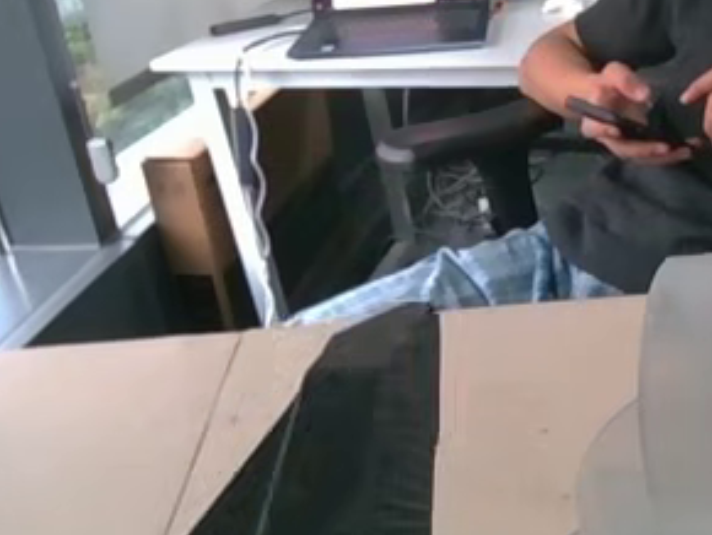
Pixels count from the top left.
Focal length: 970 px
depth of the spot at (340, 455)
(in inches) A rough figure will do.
3 in
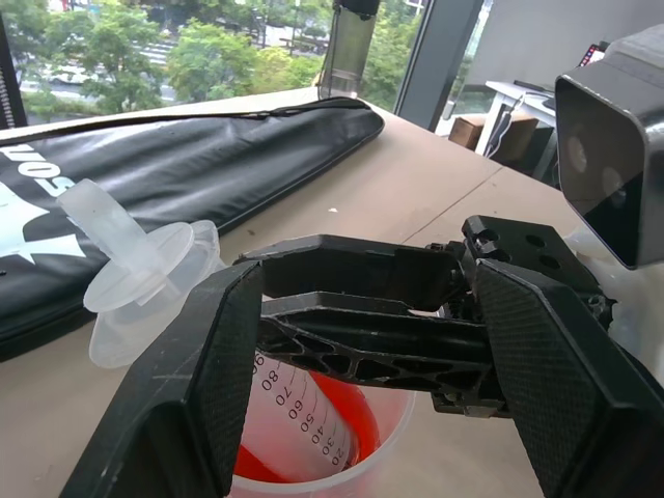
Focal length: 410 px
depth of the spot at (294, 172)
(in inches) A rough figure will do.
16 in
